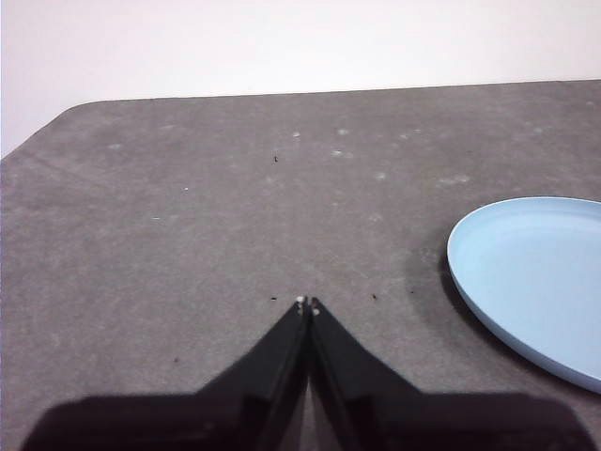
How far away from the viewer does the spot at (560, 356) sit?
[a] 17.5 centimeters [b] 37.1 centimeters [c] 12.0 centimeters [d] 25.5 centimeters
d
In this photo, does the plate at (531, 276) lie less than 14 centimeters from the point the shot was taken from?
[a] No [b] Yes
a
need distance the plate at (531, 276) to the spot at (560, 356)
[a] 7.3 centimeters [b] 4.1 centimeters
a
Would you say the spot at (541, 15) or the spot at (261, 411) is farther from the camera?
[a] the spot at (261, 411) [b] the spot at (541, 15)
b
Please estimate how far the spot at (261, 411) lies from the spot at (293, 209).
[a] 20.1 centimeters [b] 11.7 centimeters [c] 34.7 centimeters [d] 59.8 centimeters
c
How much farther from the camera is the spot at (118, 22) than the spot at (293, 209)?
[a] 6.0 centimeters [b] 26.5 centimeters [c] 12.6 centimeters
b
